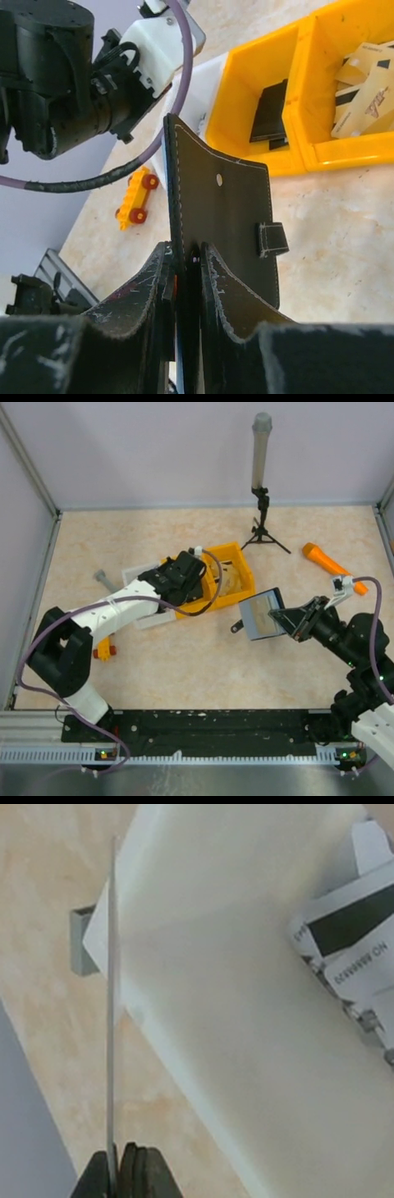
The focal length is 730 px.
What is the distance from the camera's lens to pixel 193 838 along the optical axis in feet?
0.718

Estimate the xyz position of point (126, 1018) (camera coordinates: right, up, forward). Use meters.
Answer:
(-0.039, -0.010, 0.394)

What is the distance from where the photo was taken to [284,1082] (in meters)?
0.238

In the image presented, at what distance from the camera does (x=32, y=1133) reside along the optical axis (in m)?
0.547

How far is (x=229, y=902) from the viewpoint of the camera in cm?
25.5

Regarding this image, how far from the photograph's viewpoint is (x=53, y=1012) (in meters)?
0.462

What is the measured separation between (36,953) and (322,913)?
0.799 feet

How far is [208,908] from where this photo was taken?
25.1 cm

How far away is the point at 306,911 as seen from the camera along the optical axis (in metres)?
0.262

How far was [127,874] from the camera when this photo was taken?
0.225 metres

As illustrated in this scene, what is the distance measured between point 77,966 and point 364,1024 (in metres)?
0.157

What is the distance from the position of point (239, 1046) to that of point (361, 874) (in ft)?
0.220

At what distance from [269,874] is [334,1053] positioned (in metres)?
0.065

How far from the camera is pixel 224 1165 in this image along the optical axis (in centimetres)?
36.5

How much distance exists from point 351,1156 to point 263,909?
9.3 centimetres

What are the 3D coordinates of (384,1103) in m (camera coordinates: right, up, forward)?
(0.062, -0.035, 0.248)

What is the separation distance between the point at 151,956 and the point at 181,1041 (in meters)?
0.031

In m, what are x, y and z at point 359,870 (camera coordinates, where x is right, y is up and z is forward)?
(0.051, 0.041, 0.242)
